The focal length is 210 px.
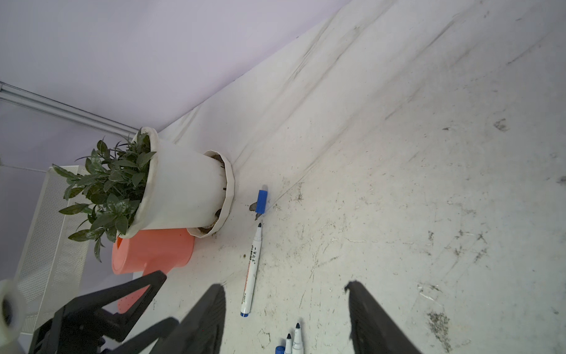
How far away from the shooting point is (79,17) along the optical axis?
344mm

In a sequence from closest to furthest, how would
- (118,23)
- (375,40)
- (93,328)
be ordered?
(93,328) < (375,40) < (118,23)

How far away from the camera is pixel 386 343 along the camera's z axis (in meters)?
0.062

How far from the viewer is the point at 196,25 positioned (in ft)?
1.146

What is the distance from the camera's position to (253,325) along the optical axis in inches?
12.11

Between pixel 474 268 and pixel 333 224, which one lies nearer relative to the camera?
pixel 474 268

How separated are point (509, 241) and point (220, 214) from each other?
0.358m

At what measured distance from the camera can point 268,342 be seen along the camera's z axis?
0.940 feet

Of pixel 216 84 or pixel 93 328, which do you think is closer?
pixel 93 328

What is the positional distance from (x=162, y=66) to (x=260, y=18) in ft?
0.789

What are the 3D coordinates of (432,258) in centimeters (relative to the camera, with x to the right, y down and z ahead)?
(13.8, 6.9, 19.3)

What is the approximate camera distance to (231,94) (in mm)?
461

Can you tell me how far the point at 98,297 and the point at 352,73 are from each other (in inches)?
14.61

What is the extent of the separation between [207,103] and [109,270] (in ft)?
1.814

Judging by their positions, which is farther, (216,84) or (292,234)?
(216,84)

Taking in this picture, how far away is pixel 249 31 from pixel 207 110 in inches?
8.74

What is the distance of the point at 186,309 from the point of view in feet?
1.380

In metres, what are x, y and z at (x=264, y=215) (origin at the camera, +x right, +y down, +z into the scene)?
(-0.029, 0.057, 0.334)

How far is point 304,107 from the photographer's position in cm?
32.2

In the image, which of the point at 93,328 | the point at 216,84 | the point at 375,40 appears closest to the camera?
the point at 93,328

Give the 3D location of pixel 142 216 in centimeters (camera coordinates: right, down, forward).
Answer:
(-19.2, 5.1, 28.7)

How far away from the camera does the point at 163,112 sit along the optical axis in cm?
60.1

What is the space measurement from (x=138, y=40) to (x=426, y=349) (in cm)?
57.7
